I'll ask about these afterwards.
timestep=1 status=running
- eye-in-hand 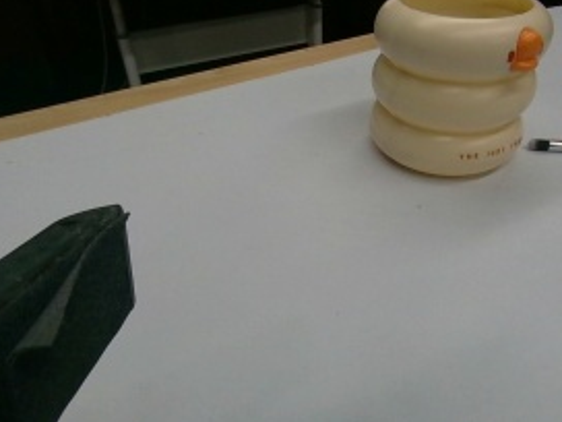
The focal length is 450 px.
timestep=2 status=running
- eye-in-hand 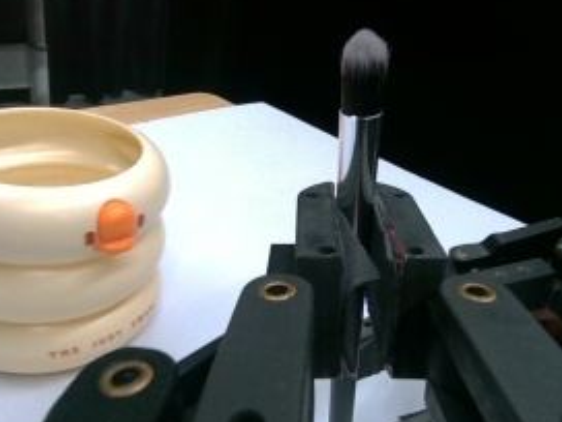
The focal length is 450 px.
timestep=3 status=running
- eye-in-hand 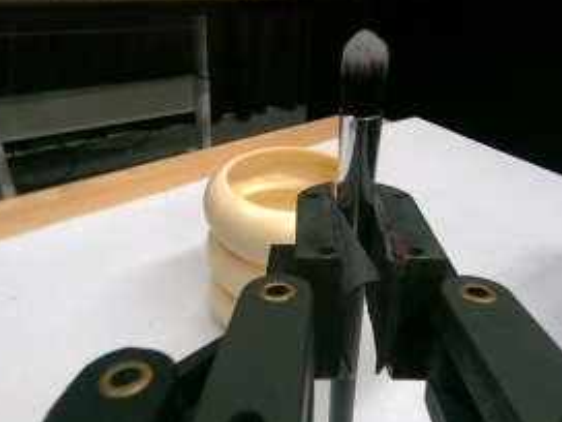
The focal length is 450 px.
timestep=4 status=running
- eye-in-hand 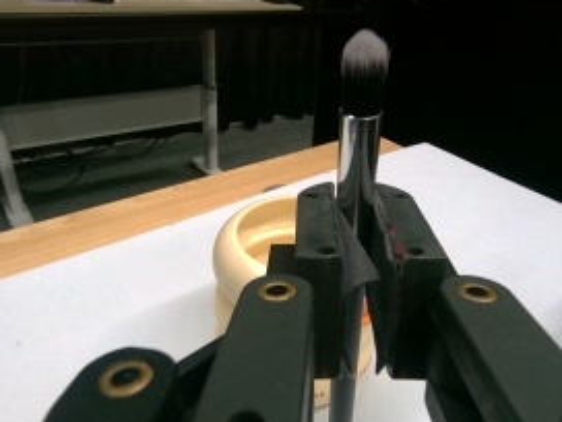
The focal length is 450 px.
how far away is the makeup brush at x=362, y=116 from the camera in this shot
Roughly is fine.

About 9 centimeters

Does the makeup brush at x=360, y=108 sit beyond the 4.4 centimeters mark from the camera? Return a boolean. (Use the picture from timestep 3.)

True

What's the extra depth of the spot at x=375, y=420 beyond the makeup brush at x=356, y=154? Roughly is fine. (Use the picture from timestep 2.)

About 14 centimeters

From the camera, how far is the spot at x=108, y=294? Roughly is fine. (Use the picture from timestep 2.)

About 20 centimeters

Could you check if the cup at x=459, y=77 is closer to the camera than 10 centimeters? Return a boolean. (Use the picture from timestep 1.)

False

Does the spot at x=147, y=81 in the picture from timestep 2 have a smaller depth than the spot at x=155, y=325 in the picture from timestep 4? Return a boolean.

False

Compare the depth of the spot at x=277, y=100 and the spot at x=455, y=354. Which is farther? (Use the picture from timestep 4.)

The spot at x=277, y=100

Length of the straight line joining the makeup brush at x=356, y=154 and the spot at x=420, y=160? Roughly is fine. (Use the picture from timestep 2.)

About 115 centimeters

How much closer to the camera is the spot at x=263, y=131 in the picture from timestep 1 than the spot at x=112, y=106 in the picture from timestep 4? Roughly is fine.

129 centimeters

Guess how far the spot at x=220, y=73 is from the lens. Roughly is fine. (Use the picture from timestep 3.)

About 229 centimeters

